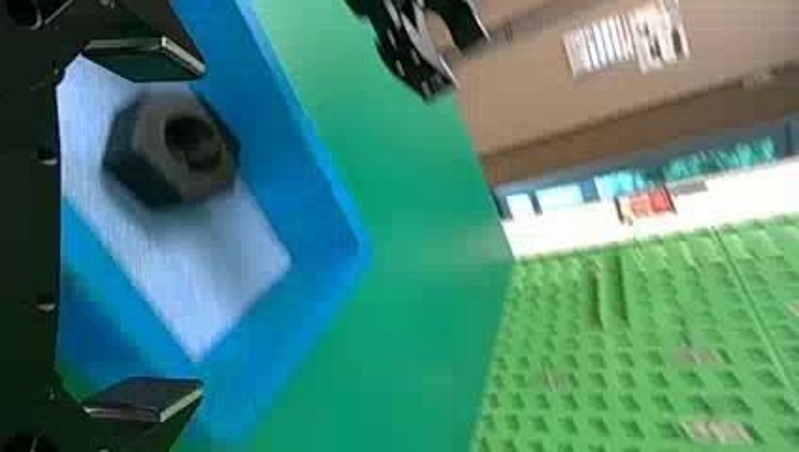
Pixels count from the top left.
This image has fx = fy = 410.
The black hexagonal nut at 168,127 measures 11.3 centimetres across.
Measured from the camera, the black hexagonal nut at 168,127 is 34.5 centimetres away.
